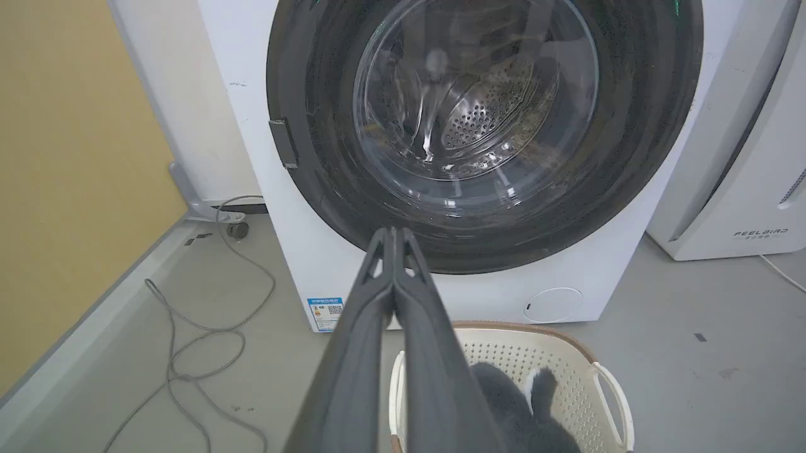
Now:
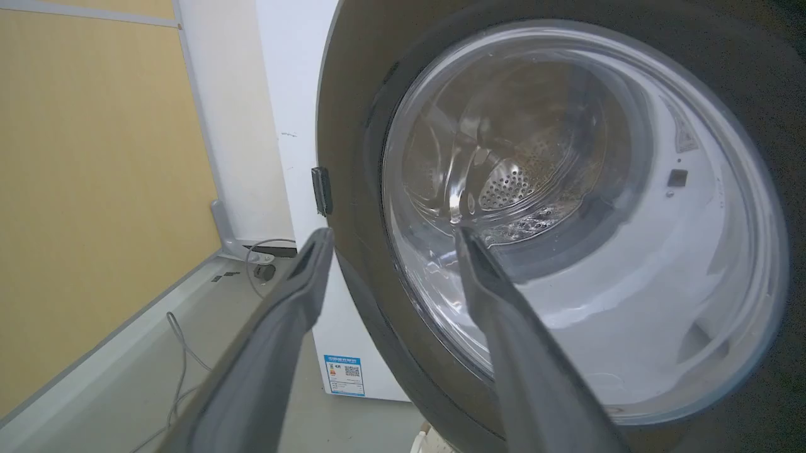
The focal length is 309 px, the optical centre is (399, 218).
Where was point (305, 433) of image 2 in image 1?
[299, 368]
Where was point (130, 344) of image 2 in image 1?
[114, 314]
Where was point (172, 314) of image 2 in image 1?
[150, 280]
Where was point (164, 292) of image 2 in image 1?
[137, 261]
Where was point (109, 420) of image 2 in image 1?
[108, 385]
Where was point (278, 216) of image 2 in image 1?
[240, 171]
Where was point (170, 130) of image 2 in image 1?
[107, 90]
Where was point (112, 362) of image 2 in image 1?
[99, 333]
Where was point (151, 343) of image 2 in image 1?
[135, 311]
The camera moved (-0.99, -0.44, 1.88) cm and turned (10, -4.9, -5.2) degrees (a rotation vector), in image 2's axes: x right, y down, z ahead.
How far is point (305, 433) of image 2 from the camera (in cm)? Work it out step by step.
In image 1: (299, 368)
Lens distortion: small
Corrected for the turn = (299, 368) rotated by (-10, 4.9, 5.2) degrees = (302, 426)
Disparity in y = 426 - 433 = -7 px, too small to triangulate
Estimated depth ≈ 57.3 cm
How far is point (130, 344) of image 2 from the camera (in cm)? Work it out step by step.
In image 1: (114, 314)
Lens distortion: too large to triangulate
Estimated depth ≈ 77.6 cm
